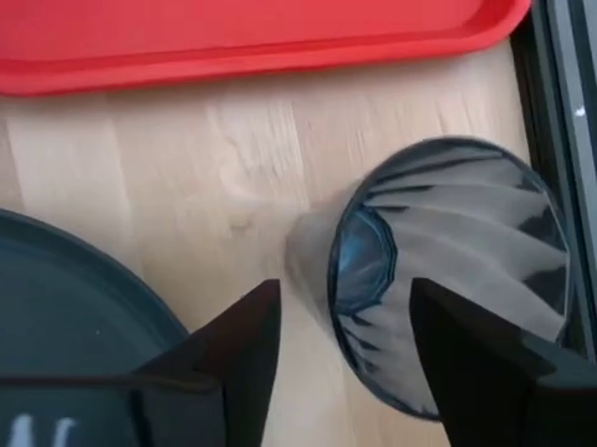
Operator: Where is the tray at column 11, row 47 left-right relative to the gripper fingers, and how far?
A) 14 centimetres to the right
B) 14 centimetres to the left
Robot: B
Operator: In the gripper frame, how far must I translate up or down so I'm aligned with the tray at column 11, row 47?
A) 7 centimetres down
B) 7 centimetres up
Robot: B
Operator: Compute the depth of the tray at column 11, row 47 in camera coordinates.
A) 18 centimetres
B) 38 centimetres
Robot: A
